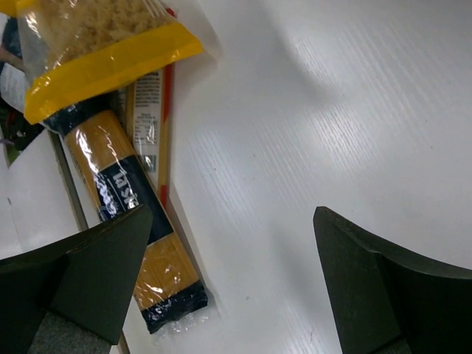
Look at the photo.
Operator: How far are the pincers' tips from the spaghetti packet seen at (x=158, y=265)?
Robot: 20.5 centimeters, roughly.
